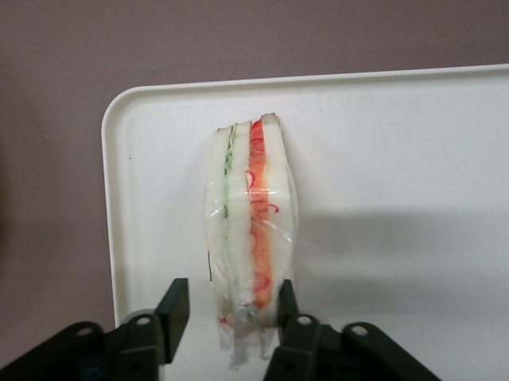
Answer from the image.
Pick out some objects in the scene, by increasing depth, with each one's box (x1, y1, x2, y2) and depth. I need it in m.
1. wrapped sandwich: [205, 114, 297, 366]; 0.167 m
2. white tray: [103, 65, 509, 380]; 0.221 m

